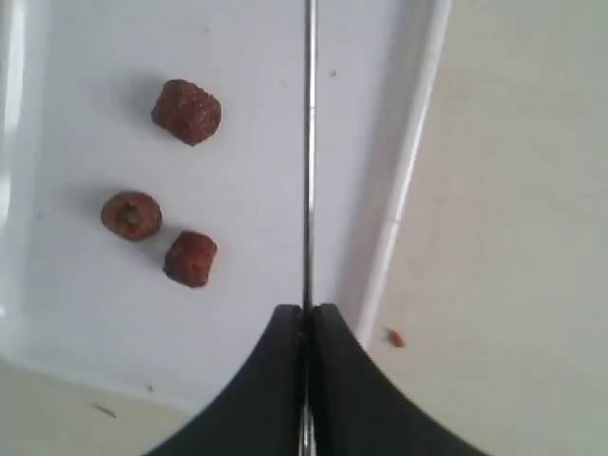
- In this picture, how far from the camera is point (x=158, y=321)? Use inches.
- ~9.3 in
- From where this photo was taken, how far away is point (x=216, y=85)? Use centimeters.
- ~21.3 cm
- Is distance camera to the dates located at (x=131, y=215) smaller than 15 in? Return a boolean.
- True
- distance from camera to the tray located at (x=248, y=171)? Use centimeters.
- ~21.8 cm
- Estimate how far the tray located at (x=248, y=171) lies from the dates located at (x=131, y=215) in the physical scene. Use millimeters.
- ~56 mm
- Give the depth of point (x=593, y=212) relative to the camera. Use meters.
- ~0.205 m
